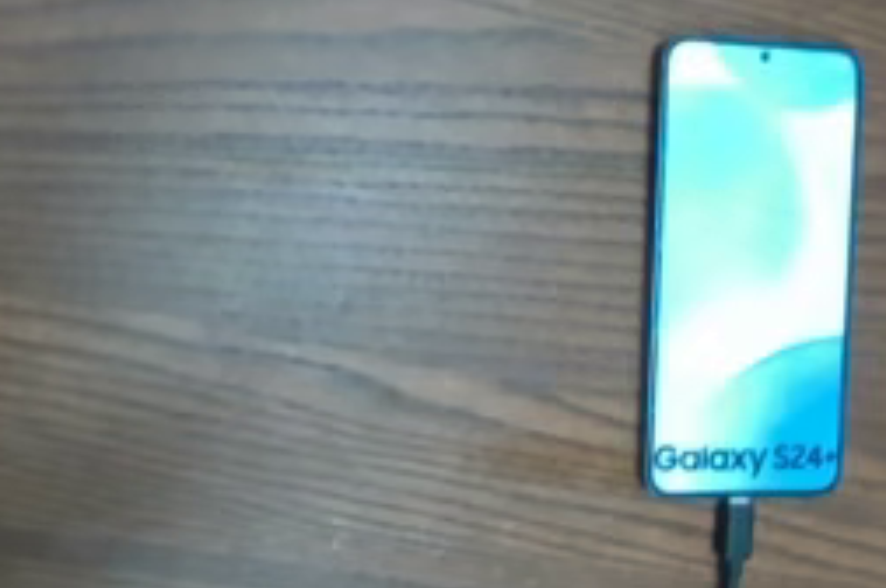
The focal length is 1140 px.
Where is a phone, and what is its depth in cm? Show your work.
Location: (758, 159)
Opposite edges: (742, 494), (761, 40)
Size in pixels = √((761 − 742)² + (494 − 40)²) = 454 px
Real size ≈ 15.8 cm
Depth = focal length × real size / size in pixels = 1140 × 15.8 / 454 = 39.7 cm
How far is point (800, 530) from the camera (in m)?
0.42
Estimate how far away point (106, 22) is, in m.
0.35
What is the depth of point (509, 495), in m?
0.39
